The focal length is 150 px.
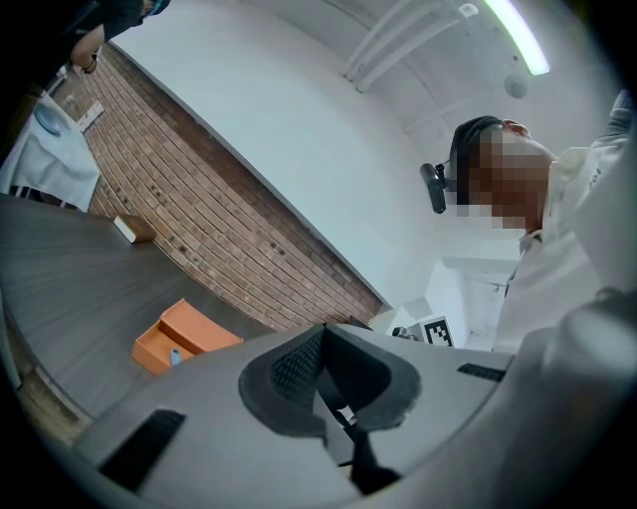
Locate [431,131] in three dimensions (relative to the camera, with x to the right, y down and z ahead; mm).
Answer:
(1157, -1254, 1080)

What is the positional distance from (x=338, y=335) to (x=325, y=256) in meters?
0.935

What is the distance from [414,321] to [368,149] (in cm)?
162.0

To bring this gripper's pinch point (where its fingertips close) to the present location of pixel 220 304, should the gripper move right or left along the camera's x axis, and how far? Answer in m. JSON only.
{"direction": "left", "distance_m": 0.517}

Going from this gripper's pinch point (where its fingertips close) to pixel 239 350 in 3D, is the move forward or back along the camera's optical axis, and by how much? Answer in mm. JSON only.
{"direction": "back", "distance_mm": 44}

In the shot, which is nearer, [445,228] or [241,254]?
[241,254]

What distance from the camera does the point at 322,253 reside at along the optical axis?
3.311 ft

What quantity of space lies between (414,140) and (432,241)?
3.749 feet

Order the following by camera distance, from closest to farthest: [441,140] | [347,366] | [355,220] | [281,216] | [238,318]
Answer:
[347,366] < [238,318] < [281,216] < [355,220] < [441,140]

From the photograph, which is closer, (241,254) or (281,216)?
(241,254)

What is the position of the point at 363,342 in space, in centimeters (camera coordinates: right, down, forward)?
(2.5, 5.1, 7.6)

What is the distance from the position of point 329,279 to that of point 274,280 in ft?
1.272

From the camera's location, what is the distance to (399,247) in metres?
1.175

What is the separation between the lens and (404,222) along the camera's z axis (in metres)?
1.194

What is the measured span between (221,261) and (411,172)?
1752mm

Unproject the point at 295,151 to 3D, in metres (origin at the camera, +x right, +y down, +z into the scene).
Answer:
(-0.136, -0.572, 0.749)

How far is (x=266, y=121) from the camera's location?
2.158ft

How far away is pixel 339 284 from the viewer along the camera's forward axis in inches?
42.86

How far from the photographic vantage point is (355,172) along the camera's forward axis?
93.9 cm

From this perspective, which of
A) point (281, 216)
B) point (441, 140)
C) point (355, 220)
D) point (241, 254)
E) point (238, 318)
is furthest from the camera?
point (441, 140)

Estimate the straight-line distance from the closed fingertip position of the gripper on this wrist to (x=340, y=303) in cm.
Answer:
106.0

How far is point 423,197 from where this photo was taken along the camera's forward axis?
135.3 cm

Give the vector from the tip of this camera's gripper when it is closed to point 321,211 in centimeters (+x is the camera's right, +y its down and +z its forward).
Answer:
(0.7, -29.3, 73.8)

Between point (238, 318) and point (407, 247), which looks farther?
point (407, 247)

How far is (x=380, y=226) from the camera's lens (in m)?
1.060

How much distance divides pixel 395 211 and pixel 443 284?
0.929 metres

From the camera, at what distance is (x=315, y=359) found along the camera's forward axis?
9.2cm
